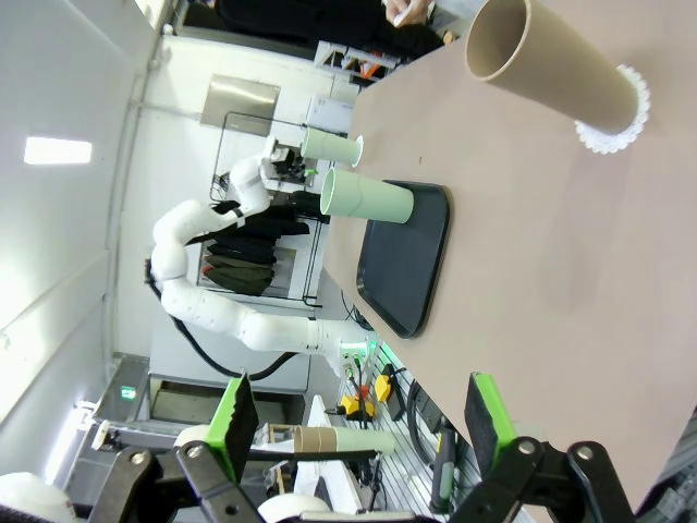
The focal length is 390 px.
Can you tell how far the point at [232, 270] is from the camera?
(a) 4.15 meters
(b) 8.40 meters

(a) 4.15 meters

What is the Euclidean distance between the point at [80, 330] and the point at [338, 366]?
(a) 3.40 meters
(b) 9.91 meters
(c) 5.81 meters
(d) 1.99 meters

(a) 3.40 meters

How far off is the point at [510, 309] from whoever took this picture?
(a) 0.44 meters
(b) 0.69 meters

(a) 0.44 meters

